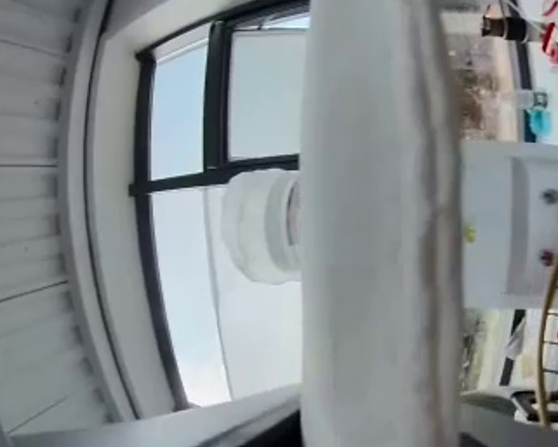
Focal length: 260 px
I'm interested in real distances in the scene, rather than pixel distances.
the point at (199, 216) distance from the point at (192, 188): 16 centimetres
the point at (259, 228) range from camera: 55 centimetres
the point at (207, 108) observed depth: 135 centimetres
additional distance the point at (273, 53) beyond the point at (515, 324): 52 centimetres
range to the point at (280, 120): 126 centimetres
the point at (192, 188) distance from lens: 144 centimetres
